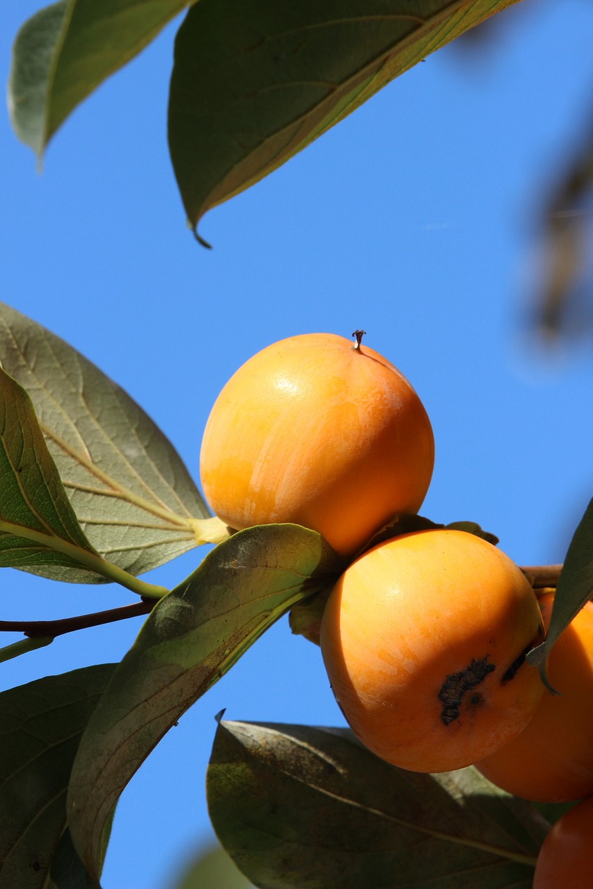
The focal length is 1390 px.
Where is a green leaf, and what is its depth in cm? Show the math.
Pixel: (189, 658)
Endpoints: (69, 810), (295, 527)
Span in the image = √((295 − 69)² + (810 − 527)²) = 362 px
Physical span ≈ 9.6 cm
Depth = focal length × physical span / span in the image = 1390 × 9.6 / 362 = 36.9 cm
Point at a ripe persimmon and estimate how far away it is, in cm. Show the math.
Pixel: (433, 648)
Endpoints: (424, 530), (441, 771)
Span in the image = √((441 − 424)² + (771 − 530)²) = 242 px
Physical span ≈ 6.5 cm
Depth = focal length × physical span / span in the image = 1390 × 6.5 / 242 = 37.3 cm
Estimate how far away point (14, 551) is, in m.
0.41
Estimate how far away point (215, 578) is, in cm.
36.4
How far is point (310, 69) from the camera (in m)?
0.36
